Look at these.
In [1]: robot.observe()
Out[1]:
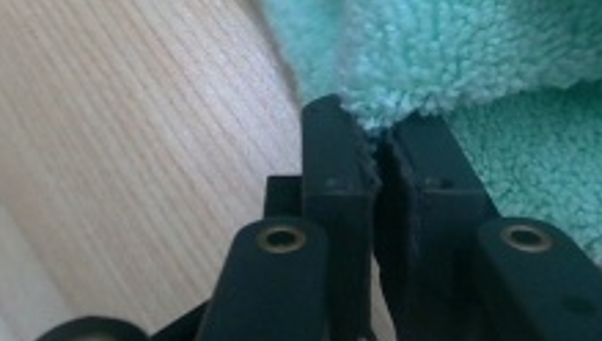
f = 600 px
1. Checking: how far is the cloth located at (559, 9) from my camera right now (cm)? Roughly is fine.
9
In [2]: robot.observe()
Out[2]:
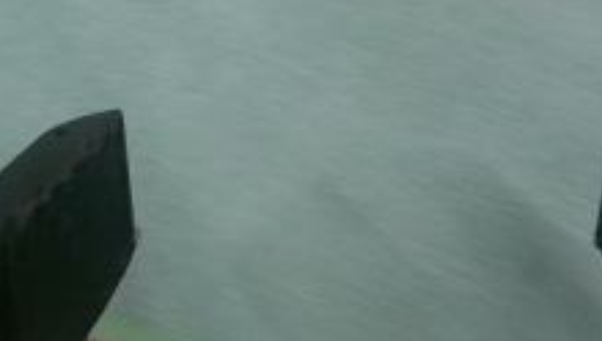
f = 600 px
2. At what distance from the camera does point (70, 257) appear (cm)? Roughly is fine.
8
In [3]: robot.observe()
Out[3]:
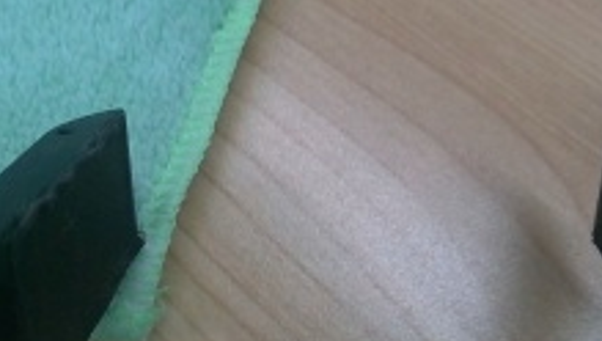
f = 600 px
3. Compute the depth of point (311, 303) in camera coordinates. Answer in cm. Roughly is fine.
11
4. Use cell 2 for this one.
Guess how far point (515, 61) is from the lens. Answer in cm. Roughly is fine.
14
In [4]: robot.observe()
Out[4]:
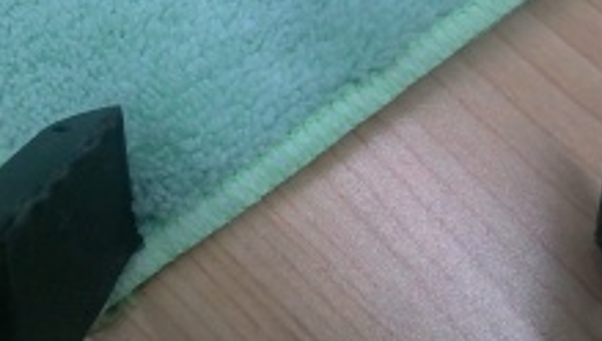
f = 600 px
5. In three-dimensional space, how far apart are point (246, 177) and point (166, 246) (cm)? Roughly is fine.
2
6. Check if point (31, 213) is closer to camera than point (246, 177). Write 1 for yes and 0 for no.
1
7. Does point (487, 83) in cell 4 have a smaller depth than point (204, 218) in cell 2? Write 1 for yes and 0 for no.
1
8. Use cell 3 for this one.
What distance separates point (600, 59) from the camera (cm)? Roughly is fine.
13
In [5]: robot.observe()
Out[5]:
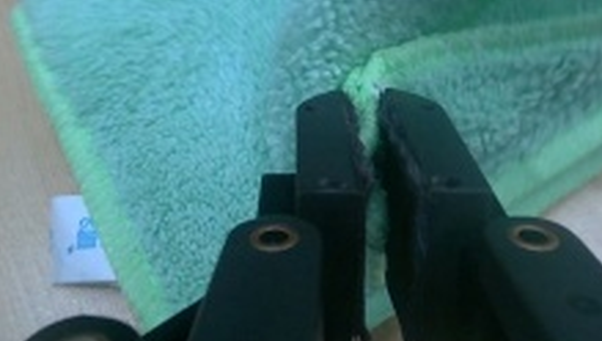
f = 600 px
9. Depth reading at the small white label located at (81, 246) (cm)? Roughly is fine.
15
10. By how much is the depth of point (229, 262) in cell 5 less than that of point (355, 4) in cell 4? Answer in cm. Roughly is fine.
5
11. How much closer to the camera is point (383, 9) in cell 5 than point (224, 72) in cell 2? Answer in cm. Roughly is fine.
5
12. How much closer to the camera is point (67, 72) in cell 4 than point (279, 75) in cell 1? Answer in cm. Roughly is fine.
2
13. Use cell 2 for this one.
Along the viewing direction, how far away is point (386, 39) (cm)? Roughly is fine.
15
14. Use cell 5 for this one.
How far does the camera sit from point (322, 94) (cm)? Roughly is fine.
9
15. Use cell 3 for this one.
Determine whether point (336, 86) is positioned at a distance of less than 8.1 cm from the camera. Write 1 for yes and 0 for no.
0
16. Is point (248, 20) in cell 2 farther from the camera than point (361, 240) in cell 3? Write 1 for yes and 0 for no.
1
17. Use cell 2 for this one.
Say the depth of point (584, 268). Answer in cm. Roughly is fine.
12
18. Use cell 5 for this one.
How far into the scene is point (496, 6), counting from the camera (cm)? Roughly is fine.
10
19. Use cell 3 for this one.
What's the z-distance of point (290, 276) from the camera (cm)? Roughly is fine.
11
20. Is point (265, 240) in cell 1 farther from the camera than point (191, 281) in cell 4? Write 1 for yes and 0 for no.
0
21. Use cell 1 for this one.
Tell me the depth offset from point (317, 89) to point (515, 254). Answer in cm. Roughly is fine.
-5
